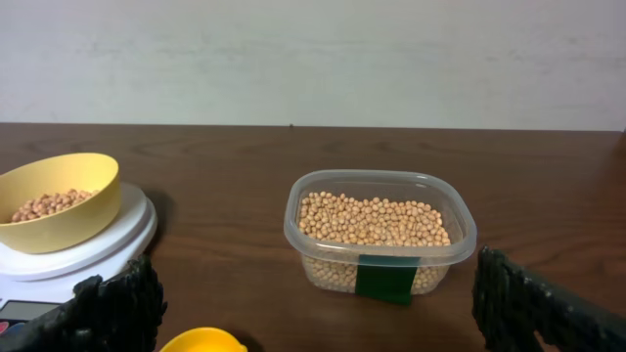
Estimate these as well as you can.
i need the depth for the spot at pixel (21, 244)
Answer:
~26.2 centimeters
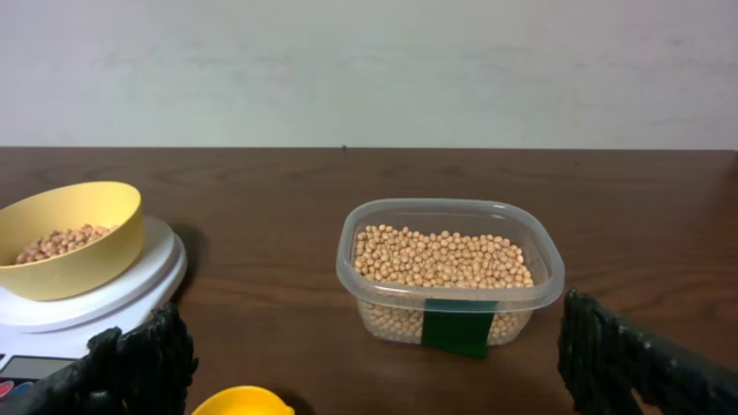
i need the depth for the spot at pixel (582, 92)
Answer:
~55.3 centimeters
